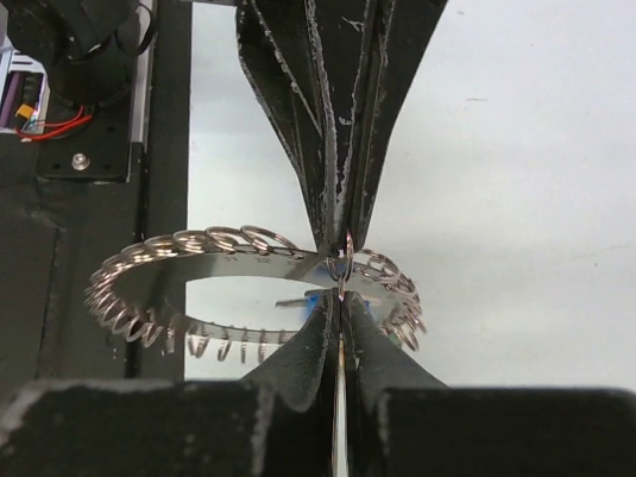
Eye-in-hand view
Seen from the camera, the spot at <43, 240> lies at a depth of thirty-nine centimetres.
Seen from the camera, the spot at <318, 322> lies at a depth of eleven centimetres.
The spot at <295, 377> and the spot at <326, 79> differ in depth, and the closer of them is the spot at <295, 377>.
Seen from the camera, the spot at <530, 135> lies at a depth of fifty-two centimetres.
